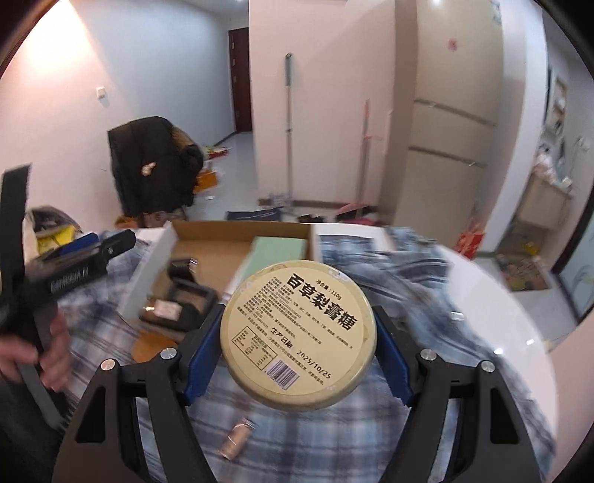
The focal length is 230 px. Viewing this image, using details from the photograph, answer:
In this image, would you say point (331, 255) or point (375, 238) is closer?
point (331, 255)

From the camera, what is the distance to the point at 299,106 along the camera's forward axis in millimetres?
1292

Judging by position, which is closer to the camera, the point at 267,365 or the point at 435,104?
the point at 267,365

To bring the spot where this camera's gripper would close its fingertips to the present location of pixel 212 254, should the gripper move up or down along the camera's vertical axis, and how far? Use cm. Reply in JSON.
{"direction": "up", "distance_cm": 2.7}

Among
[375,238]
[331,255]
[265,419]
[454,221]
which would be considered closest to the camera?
[265,419]

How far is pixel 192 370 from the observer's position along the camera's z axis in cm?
6.4

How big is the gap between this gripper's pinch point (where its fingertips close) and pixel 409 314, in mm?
170

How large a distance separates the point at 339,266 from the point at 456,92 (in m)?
1.092

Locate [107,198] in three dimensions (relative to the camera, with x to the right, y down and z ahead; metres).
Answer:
(-1.585, -0.418, 1.406)

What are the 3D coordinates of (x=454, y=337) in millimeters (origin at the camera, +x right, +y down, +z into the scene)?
(187, 105, 206)

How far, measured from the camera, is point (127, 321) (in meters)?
0.214

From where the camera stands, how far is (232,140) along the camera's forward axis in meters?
3.473

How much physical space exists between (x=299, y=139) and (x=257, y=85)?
0.485m

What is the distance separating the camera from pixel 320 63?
1.081m

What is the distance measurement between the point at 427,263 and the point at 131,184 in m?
1.568

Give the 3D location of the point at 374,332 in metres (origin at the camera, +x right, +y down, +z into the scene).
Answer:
(0.031, 0.034, 0.084)

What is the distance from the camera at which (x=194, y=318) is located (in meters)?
0.226

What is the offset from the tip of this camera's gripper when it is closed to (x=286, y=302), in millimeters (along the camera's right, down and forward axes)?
(-5, -13, -34)

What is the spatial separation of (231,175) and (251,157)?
56.3 centimetres

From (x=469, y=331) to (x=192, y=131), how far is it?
3.294 m

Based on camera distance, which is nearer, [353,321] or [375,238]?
[353,321]

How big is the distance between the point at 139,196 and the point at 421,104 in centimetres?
170.3

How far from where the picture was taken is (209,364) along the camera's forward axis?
3.12 inches

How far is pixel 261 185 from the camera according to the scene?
5.631ft

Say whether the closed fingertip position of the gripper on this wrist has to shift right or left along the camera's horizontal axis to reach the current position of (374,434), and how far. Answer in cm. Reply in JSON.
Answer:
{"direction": "right", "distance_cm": 7.5}

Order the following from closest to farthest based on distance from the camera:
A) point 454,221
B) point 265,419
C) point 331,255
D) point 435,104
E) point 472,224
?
point 265,419, point 331,255, point 435,104, point 454,221, point 472,224

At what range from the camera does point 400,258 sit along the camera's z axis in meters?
0.313
